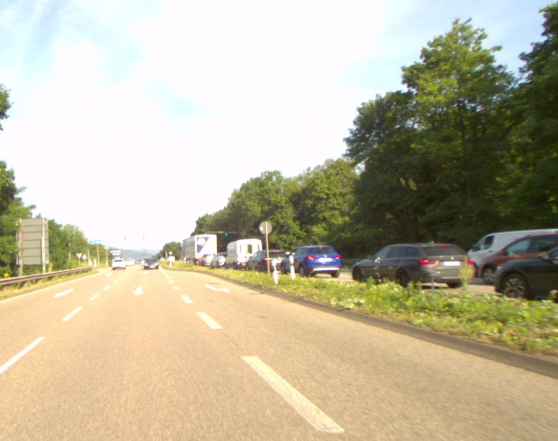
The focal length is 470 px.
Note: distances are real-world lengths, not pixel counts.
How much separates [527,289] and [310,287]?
7.26 metres

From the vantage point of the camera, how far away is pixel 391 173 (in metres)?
40.9

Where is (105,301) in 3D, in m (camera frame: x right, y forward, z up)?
(-6.63, 16.74, -3.08)

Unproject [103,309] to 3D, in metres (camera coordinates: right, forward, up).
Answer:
(-5.65, 14.11, -2.87)

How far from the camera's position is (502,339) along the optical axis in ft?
27.8

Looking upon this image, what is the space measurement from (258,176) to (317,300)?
2721 inches

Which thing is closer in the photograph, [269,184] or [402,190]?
[402,190]

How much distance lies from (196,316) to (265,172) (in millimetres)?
72011

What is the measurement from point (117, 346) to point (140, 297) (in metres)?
10.5

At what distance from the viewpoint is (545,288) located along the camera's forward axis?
11027 millimetres

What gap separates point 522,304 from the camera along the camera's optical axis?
10649mm

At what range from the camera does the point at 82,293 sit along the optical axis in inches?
805

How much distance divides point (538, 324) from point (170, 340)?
6.02m

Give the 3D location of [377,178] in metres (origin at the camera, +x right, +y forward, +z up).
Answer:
(7.29, 42.94, 3.31)

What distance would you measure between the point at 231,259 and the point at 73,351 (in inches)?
1204

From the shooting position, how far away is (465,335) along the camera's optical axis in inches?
352

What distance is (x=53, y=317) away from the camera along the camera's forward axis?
12.2 meters

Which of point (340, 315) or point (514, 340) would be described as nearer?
point (514, 340)

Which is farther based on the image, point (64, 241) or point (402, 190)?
point (64, 241)

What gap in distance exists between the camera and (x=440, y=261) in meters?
15.4

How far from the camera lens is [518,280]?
1165cm

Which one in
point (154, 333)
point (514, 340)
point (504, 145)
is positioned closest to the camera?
point (514, 340)

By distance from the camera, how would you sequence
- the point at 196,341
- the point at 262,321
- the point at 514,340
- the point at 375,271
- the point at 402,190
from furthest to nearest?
1. the point at 402,190
2. the point at 375,271
3. the point at 262,321
4. the point at 196,341
5. the point at 514,340
